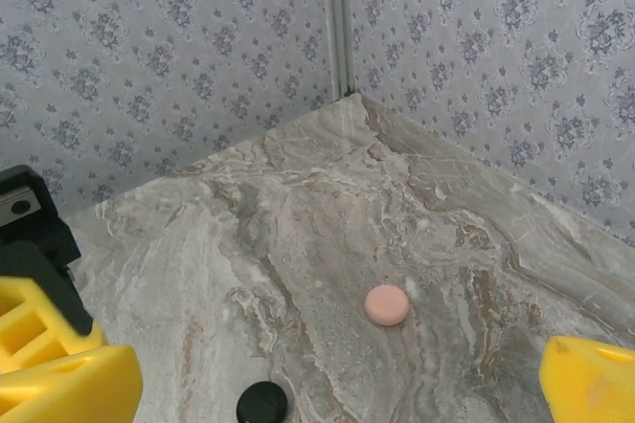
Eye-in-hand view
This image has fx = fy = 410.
* **lateral correction for the pink disc at pixel <386, 304>:** 5.7 centimeters to the right
* **sideways move to the black disc at pixel <262, 406>:** 7.1 centimeters to the left
* **end effector to the pink disc at pixel <386, 304> axial:** 29.8 centimeters
